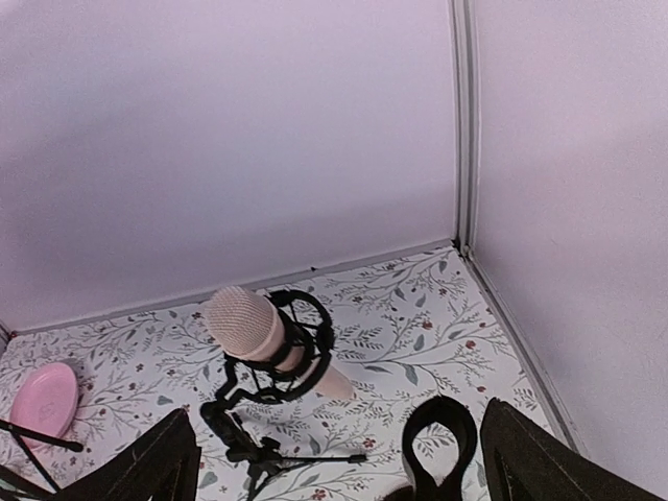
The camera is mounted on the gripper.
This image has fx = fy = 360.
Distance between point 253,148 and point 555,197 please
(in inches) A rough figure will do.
17 inches

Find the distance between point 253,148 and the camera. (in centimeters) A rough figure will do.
53 centimeters

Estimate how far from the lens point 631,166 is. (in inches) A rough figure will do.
9 inches

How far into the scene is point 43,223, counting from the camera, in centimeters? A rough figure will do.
53 centimeters

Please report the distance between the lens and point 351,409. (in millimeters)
438 millimeters

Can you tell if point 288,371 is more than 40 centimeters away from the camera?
no

